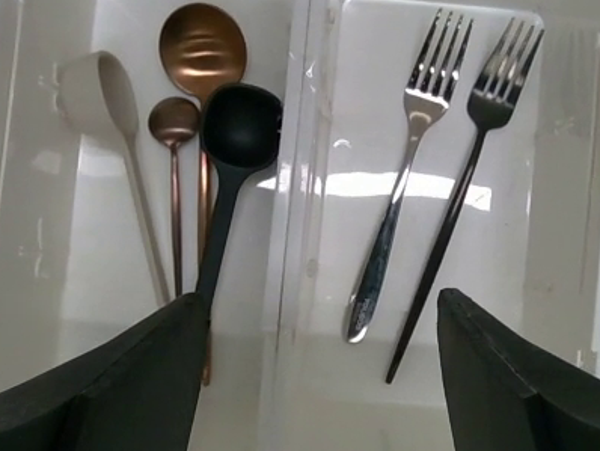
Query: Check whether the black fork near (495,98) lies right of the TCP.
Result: yes
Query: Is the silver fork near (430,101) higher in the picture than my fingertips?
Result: Yes.
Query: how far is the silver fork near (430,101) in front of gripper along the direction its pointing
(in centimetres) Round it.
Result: 19 cm along the approach axis.
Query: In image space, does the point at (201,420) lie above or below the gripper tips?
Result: In the photo, the point at (201,420) is below the gripper tips.
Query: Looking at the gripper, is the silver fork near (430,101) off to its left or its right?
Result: Looks like right.
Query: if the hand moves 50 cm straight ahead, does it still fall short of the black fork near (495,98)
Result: no
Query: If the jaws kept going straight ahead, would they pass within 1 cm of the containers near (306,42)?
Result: no
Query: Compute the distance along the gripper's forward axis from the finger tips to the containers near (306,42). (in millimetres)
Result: Close to 147 mm.
